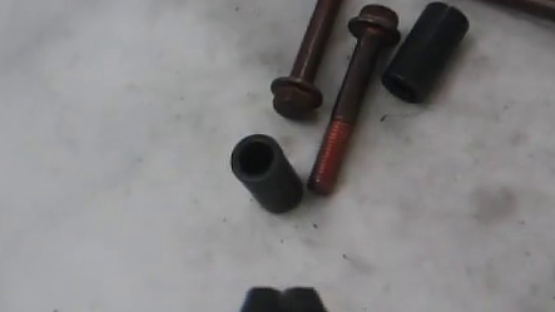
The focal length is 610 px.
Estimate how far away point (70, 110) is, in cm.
27.4
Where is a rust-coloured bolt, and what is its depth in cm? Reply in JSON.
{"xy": [376, 33], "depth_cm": 23.2}
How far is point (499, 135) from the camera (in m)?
0.215
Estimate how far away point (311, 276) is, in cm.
21.7
